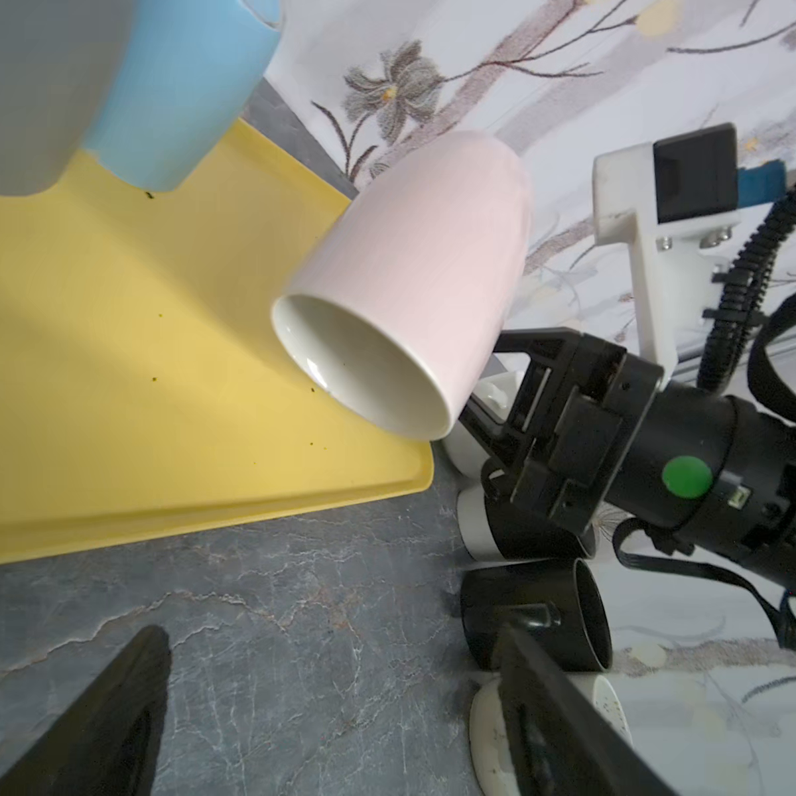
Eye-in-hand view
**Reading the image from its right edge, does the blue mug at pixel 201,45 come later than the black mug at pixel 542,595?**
yes

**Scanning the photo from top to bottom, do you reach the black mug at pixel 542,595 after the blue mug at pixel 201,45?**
yes

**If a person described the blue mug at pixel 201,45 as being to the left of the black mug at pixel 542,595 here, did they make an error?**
no

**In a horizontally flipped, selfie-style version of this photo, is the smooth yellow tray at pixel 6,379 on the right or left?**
right

